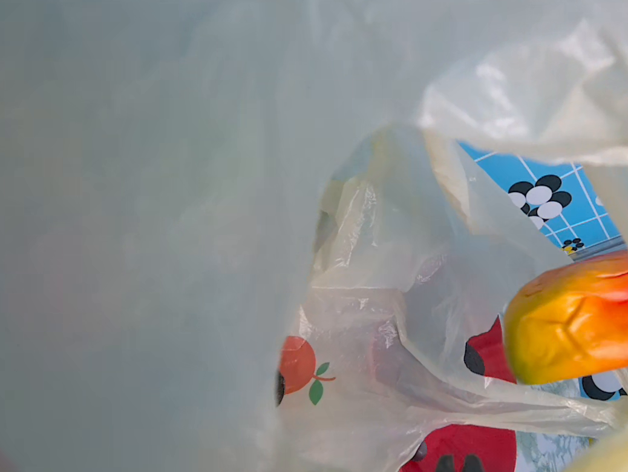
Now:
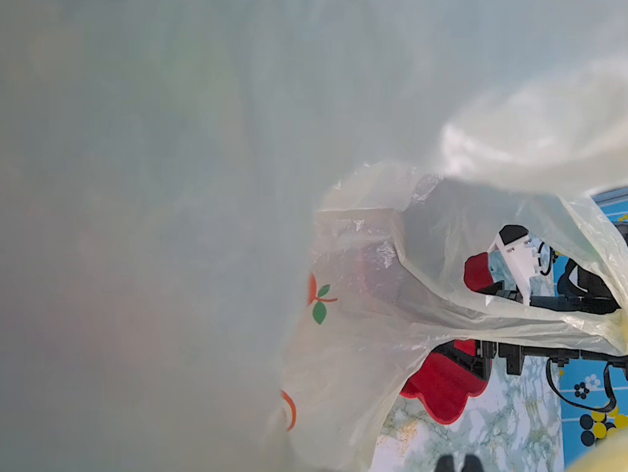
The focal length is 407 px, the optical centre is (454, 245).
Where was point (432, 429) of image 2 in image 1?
out of view
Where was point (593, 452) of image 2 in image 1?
on the gripper
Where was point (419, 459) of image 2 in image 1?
out of view
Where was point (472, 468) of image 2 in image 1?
on the gripper
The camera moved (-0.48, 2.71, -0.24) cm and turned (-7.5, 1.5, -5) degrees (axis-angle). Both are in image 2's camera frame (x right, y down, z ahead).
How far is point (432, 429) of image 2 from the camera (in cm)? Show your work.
Same point in image 1: out of view, so can't triangulate
Depth by eye ≈ 46.2 cm
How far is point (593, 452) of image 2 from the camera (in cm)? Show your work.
Same point in image 1: it moves with the camera, so can't triangulate
Depth by eye ≈ 6.1 cm
